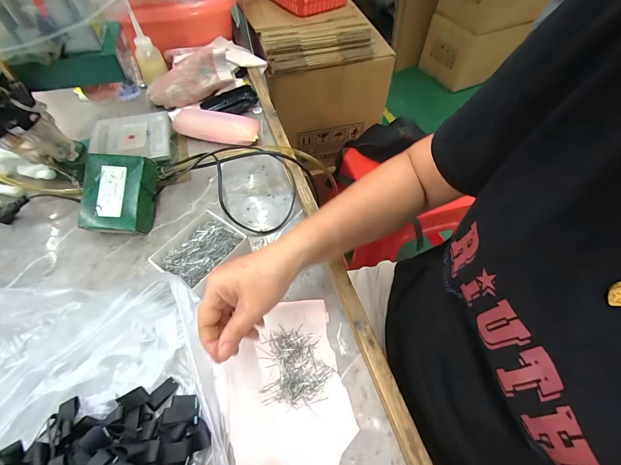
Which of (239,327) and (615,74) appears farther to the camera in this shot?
(239,327)

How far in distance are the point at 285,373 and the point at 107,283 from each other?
260mm

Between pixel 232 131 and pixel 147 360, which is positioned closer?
pixel 147 360

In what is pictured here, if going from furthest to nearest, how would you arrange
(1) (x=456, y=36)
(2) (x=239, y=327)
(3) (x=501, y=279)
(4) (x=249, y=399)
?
1. (1) (x=456, y=36)
2. (4) (x=249, y=399)
3. (2) (x=239, y=327)
4. (3) (x=501, y=279)

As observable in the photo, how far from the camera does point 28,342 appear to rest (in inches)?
12.71

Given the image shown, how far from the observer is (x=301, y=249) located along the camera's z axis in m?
0.295

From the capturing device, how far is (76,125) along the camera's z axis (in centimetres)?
58.2

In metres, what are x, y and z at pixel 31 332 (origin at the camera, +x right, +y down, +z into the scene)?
(-0.304, 0.109, 0.328)

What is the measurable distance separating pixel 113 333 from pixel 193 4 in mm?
582

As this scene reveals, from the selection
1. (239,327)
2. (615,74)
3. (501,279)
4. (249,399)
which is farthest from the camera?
(249,399)

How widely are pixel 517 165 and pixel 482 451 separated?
23.1 cm

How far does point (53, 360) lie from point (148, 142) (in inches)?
12.84

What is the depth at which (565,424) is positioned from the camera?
17.6 centimetres

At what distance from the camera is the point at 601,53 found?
0.172m

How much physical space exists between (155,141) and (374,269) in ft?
1.384

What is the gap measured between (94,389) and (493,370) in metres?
0.386

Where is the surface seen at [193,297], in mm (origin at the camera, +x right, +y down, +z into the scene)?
(-134, 75, 345)

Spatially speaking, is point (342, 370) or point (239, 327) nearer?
point (239, 327)

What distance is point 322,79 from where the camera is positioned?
0.716 meters

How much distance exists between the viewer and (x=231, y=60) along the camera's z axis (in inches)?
24.24

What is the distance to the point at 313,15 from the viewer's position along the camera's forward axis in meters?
0.683

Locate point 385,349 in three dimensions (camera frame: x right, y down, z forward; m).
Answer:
(0.102, 0.161, 0.412)

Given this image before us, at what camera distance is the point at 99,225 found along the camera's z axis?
407mm
